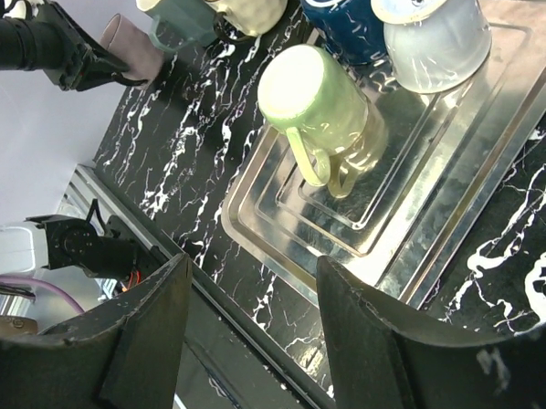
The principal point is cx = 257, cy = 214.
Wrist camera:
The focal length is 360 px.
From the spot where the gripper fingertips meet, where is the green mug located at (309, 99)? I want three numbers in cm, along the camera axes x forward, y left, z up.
(16.1, -4.7, 12.0)
